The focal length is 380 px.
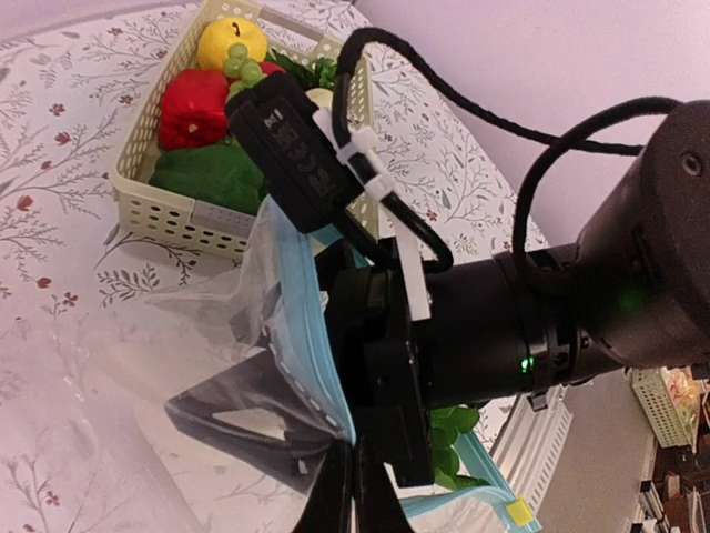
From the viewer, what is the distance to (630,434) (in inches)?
23.47

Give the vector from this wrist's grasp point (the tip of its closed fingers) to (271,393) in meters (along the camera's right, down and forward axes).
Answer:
(-0.024, -0.014, 0.010)

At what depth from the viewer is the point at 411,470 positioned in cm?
11.2

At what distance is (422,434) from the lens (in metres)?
0.107

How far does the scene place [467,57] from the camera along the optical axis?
0.639 meters

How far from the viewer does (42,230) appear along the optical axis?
234 mm

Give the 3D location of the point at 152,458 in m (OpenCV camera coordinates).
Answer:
(-0.143, 0.141, 0.221)

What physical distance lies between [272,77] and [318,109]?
1.8 cm

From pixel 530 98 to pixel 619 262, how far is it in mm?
660

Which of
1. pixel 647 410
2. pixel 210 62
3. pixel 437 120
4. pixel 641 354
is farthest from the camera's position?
pixel 647 410

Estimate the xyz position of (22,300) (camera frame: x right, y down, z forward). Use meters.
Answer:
(-0.246, 0.029, 0.209)

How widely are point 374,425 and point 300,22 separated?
1.419ft

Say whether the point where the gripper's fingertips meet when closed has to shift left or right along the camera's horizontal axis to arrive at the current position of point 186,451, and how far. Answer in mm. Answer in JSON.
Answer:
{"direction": "left", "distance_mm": 121}

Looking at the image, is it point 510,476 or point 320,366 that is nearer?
point 320,366

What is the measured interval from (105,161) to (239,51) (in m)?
0.155

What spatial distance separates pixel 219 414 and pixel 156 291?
0.189 meters

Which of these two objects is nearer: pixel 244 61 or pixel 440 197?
pixel 244 61

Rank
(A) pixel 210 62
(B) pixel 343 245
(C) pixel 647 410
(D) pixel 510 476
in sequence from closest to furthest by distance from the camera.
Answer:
1. (B) pixel 343 245
2. (A) pixel 210 62
3. (D) pixel 510 476
4. (C) pixel 647 410

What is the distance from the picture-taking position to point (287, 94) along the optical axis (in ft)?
0.351

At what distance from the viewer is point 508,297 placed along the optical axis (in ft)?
0.408

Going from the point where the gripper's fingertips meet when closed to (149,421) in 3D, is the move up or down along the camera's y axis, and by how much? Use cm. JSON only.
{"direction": "down", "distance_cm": 6.4}

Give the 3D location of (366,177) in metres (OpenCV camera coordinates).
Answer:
(0.004, -0.024, 0.107)

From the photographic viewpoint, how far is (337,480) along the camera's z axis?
7.2 centimetres

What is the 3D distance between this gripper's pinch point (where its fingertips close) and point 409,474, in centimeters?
3.3

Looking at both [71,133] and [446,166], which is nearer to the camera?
[71,133]

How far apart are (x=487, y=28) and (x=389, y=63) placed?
0.670 ft

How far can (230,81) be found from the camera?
0.299 meters
